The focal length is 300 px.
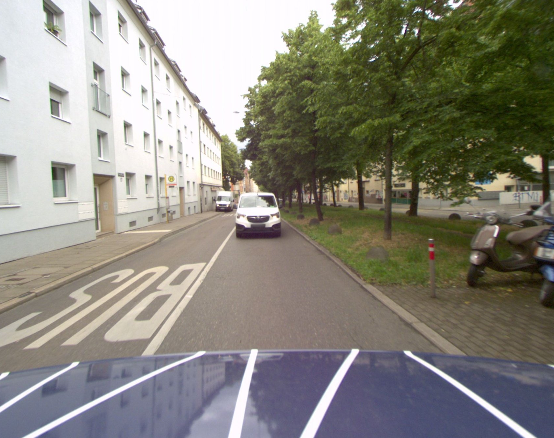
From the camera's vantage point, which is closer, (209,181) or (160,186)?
(160,186)

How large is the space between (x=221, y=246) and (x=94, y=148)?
283 inches

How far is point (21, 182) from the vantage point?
8.05m

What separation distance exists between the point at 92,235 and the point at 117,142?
4.99 m

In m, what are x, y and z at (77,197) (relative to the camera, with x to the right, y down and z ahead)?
(-7.61, -0.81, 10.70)

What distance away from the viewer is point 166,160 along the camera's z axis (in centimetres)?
2175

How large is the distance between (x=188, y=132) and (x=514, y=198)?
3009 centimetres

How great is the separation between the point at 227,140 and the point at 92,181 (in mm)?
49233

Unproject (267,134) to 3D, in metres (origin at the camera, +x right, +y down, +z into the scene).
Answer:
(-0.77, -6.04, 20.93)

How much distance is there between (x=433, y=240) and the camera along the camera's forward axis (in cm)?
905

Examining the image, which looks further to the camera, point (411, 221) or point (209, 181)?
point (209, 181)

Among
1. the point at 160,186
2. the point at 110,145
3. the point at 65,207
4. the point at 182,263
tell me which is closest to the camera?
the point at 182,263

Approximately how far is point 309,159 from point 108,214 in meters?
10.4

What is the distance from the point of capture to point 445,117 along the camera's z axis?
6.85m

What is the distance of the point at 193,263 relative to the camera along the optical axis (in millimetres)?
8037

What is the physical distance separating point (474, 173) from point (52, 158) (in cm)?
1194

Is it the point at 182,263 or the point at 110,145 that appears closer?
the point at 182,263

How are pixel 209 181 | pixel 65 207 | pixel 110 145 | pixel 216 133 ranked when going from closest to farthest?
pixel 65 207, pixel 110 145, pixel 209 181, pixel 216 133

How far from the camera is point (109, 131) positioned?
13201mm

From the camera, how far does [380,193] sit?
1777 inches

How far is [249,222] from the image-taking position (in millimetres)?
11065

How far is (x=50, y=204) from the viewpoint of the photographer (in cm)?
923

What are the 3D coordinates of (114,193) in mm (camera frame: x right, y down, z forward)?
(-7892, -1235, 13798)
